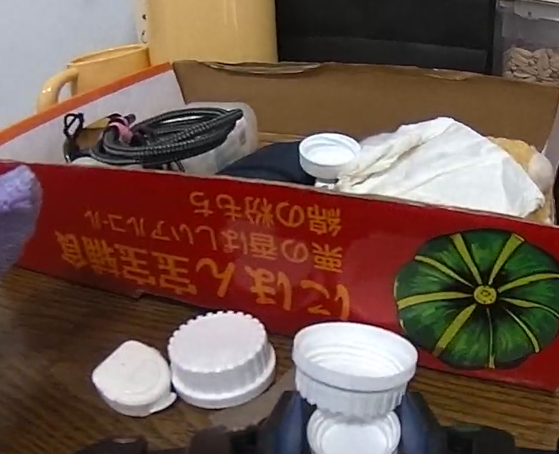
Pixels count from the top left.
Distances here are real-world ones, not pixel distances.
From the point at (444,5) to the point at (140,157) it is 15.7 inches.
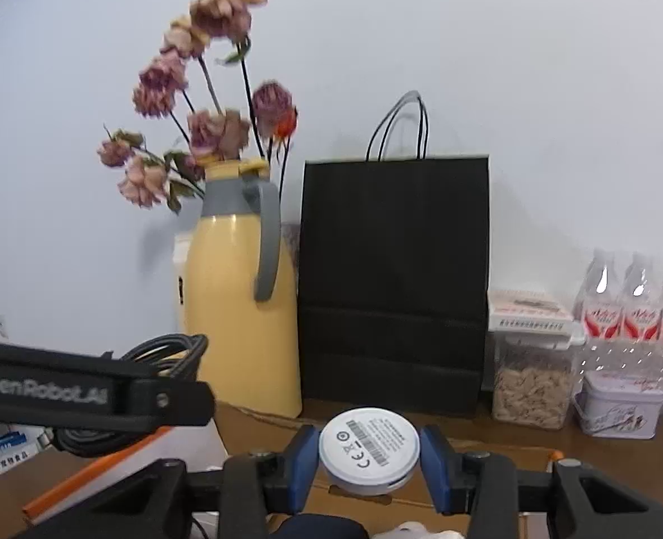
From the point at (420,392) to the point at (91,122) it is 39.3 inches.
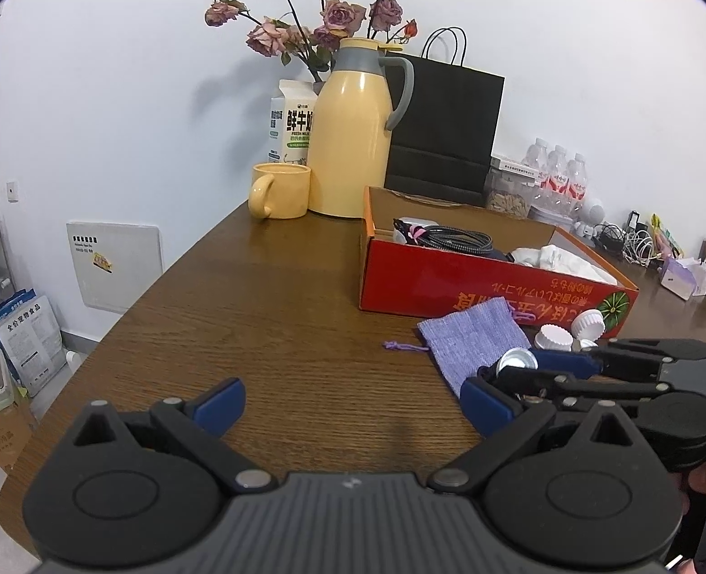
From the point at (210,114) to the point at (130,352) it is 28.0 inches.
